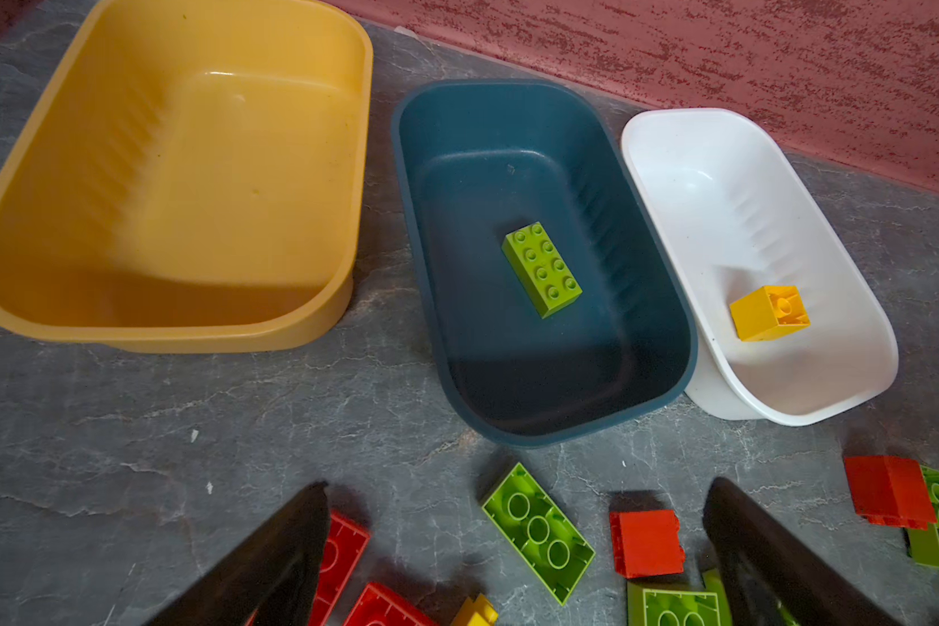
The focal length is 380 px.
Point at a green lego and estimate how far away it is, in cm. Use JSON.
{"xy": [530, 521], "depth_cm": 21.7}
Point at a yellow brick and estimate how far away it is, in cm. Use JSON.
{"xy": [768, 313], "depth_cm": 29.5}
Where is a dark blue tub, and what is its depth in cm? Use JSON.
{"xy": [504, 151], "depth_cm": 34.2}
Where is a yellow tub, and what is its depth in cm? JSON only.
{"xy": [168, 217], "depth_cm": 25.8}
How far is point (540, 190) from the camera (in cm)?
34.0
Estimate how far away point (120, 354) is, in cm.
22.3
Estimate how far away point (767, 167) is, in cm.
34.7
